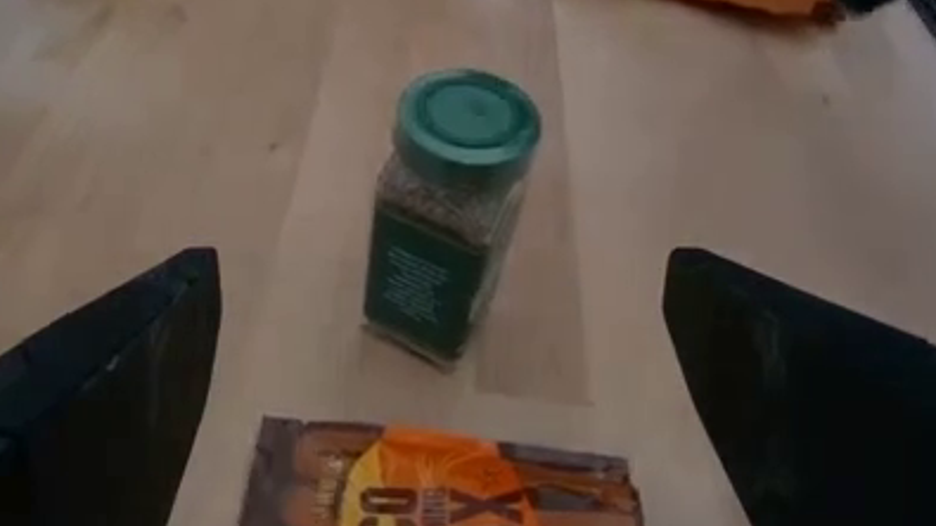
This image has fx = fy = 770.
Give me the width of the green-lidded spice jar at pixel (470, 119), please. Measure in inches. About 1.7 inches
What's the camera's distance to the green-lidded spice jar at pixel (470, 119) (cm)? About 23.1 centimeters
